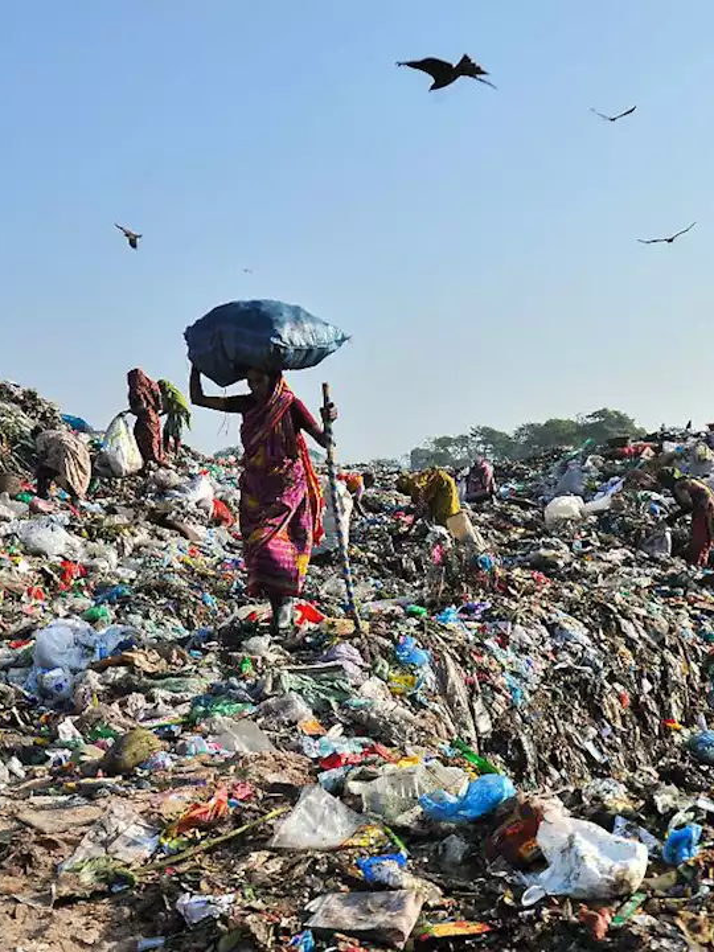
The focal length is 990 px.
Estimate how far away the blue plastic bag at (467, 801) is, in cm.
262.1
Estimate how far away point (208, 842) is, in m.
2.523
